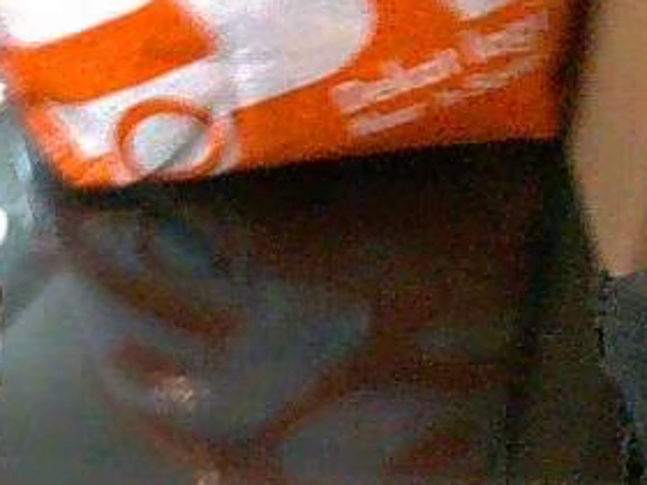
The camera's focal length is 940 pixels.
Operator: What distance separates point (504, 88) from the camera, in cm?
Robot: 44.3
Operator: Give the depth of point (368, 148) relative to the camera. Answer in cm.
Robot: 46.5
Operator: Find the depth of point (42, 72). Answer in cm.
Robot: 44.6
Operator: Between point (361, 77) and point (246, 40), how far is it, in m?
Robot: 0.056
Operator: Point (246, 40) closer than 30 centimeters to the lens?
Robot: No.
